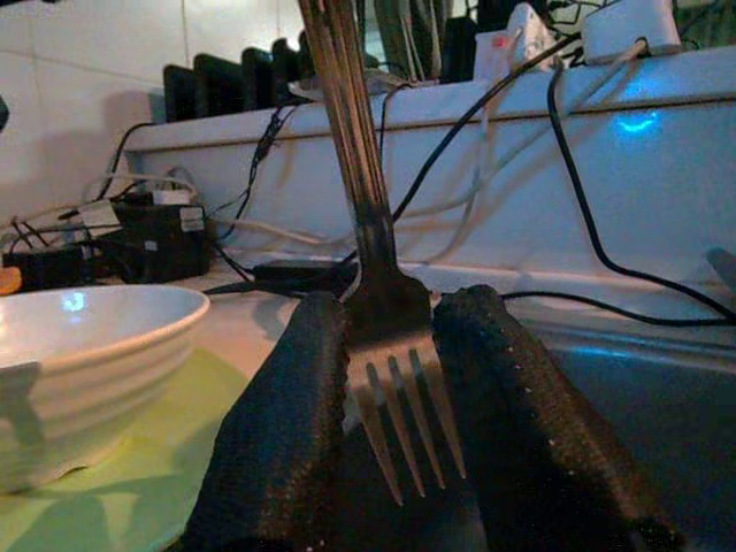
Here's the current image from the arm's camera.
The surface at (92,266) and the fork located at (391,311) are 62.3 cm apart.
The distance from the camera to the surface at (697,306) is 40.8 cm.
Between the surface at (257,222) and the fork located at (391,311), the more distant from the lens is the surface at (257,222).
